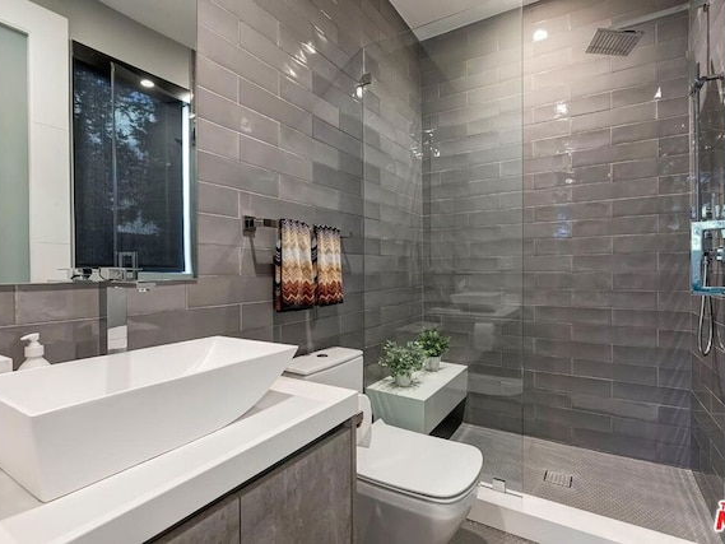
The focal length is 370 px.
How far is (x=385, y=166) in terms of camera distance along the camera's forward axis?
253 centimetres

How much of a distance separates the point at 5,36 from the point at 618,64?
2.98 metres

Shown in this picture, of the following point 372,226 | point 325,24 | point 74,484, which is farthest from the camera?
point 372,226

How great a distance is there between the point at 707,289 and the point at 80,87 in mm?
2395

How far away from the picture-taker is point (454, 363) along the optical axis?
2.51 meters

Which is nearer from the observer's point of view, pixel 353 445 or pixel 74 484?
pixel 74 484

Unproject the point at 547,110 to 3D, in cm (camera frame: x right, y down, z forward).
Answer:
(127, -111, 253)

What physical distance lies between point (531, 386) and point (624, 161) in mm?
1601

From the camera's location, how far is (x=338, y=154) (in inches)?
84.1

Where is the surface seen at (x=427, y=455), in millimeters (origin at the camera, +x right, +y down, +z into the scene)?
(277, 782, 1579)

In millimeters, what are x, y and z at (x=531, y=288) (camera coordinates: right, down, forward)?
(1196, 116, 2603)

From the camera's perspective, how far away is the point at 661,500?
1.91 meters

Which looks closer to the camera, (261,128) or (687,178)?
(261,128)

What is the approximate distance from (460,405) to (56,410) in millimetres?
2297

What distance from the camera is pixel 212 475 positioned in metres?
0.66

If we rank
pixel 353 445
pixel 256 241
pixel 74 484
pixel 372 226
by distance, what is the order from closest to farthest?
1. pixel 74 484
2. pixel 353 445
3. pixel 256 241
4. pixel 372 226

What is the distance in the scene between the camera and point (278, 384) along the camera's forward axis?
1.15m

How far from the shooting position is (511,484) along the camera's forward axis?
76.2 inches

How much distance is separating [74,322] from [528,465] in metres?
2.40

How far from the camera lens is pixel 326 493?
92 centimetres

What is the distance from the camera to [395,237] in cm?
262

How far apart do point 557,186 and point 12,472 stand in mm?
2839

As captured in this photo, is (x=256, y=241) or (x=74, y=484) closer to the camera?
(x=74, y=484)
